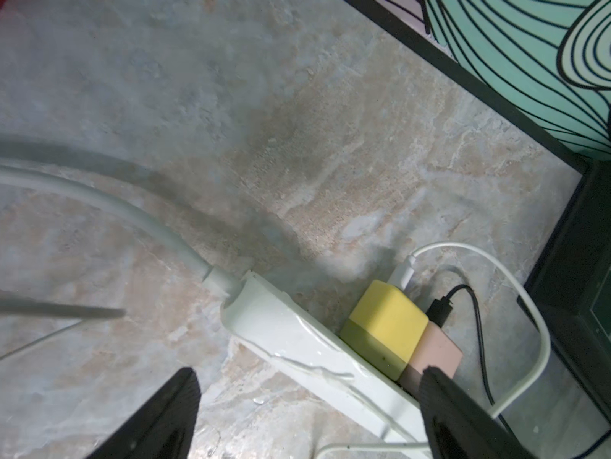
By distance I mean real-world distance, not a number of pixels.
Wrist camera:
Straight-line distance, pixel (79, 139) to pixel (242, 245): 9.3 cm.
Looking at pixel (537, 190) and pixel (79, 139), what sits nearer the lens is pixel (79, 139).
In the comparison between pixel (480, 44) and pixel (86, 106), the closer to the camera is pixel (86, 106).
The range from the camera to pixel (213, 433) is 15.1 cm.
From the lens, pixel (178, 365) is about 14.3 cm away.
